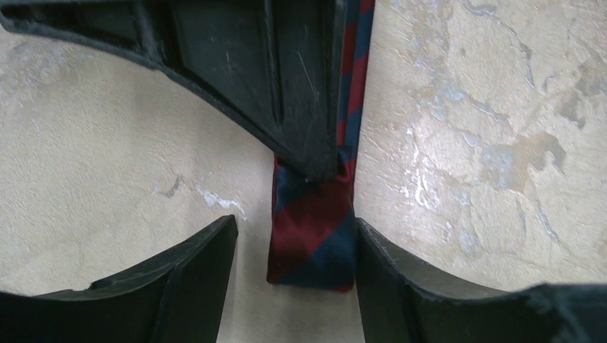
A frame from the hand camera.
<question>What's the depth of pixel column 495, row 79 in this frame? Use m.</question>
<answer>0.170 m</answer>
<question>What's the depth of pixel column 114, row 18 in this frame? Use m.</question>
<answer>0.091 m</answer>
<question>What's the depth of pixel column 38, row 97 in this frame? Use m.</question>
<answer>0.160 m</answer>
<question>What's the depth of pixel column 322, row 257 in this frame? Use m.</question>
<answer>0.128 m</answer>
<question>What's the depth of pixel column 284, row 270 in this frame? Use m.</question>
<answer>0.132 m</answer>
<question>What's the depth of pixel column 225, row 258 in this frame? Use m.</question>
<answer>0.128 m</answer>
